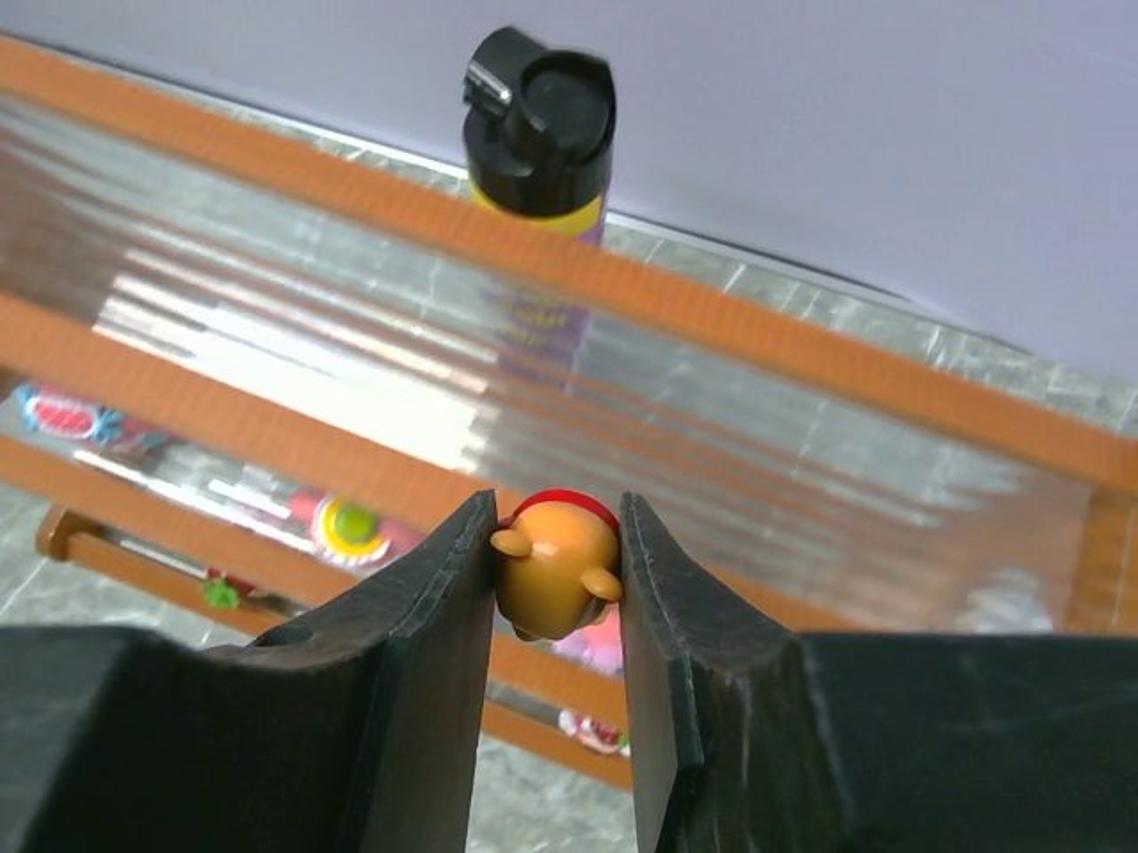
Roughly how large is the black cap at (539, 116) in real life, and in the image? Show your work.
True span: about 6.5 cm
Endpoints: (539, 43), (539, 215)
Span in pixels = 215 - 43 = 172 px
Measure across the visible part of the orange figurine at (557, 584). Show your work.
True span: about 2.5 cm
Endpoints: (552, 489), (561, 638)
Span in pixels = sqrt((561 - 552)^2 + (638 - 489)^2) = 149 px
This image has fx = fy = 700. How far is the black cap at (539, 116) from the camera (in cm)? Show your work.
Depth = focal length * true span / span in pixels = 700 * 6.5 / 172 = 26.5 cm
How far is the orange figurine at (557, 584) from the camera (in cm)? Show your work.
Depth = focal length * true span / span in pixels = 700 * 2.5 / 149 = 11.7 cm
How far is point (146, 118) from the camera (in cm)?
23.5
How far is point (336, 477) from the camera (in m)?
0.202
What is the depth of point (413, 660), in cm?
7.1
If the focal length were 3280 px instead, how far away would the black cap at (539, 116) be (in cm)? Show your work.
Depth = focal length * true span / span in pixels = 3280 * 6.5 / 172 = 124.0 cm
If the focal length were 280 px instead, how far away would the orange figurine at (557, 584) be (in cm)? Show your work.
Depth = focal length * true span / span in pixels = 280 * 2.5 / 149 = 4.7 cm
